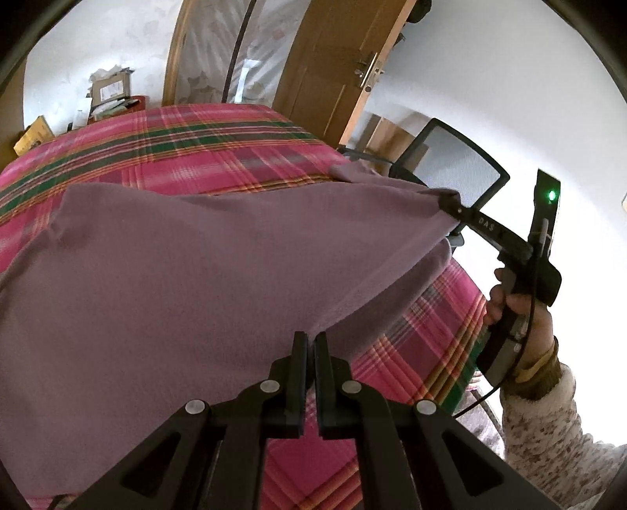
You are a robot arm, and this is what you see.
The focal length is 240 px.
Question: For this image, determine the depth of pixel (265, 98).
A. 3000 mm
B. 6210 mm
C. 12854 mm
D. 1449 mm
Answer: D

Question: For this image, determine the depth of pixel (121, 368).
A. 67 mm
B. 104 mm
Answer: B

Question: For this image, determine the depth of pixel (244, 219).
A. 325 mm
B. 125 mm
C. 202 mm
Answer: C

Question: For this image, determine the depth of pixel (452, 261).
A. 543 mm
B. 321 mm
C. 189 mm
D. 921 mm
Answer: B

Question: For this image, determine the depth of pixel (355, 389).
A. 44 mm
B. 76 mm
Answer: B

